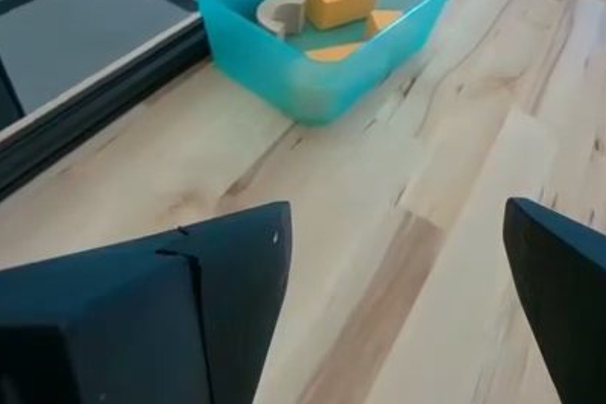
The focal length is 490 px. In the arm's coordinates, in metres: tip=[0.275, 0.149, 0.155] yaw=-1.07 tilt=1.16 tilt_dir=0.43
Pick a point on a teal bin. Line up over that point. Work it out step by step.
Teal bin: at (274, 72)
Going straight down, the gripper lands: below the picture
Gap right in the picture ≈ -0.046 m
Gap up in the picture ≈ 0.203 m
Picture right, in the arm's axes = (cos(yaw), sin(yaw)) = (cos(-1.07), sin(-1.07)) = (0.480, -0.877)
Picture up, in the arm's axes = (-sin(yaw), cos(yaw)) = (0.877, 0.480)
Move = gap right × picture right + gap up × picture up = -0.046 × (0.480, -0.877) + 0.203 × (0.877, 0.480) = (0.156, 0.138) m
New position = tip + move = (0.275, 0.149) + (0.156, 0.138) = (0.431, 0.287) m
Length of the move = √(0.156² + 0.138²) = 0.208 m
Lined up already (within 0.02 m)? 0.208 ≥ 0.02, so no
